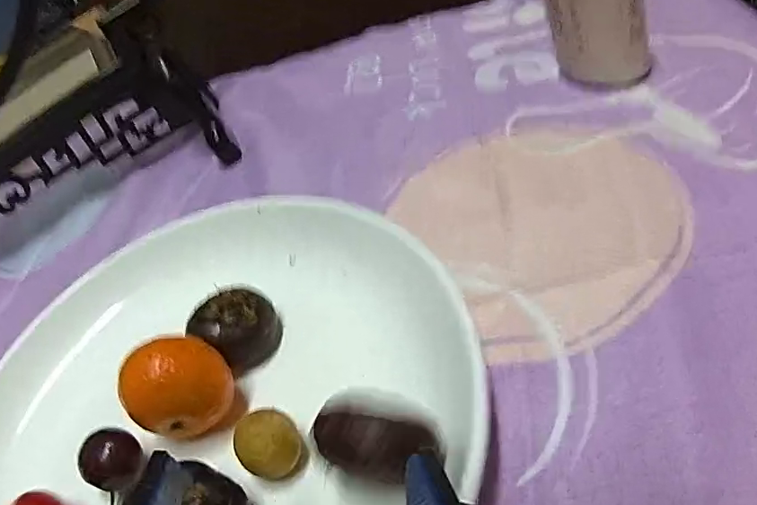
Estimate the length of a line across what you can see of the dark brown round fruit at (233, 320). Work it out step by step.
Physical size ≈ 3.7 cm
Edges: (207, 299), (272, 353)
Apparent size = √((272 − 207)² + (353 − 299)²) = 85 px
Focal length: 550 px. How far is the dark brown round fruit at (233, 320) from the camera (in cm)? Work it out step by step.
Distance = focal length × physical size ÷ apparent size = 550 × 3.7 ÷ 85 = 23.9 cm
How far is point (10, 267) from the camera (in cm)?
46.4
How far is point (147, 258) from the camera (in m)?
0.29
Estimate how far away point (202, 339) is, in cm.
23.1
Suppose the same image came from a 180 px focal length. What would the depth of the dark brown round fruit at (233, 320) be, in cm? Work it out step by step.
Distance = focal length × physical size ÷ apparent size = 180 × 3.7 ÷ 85 = 7.8 cm
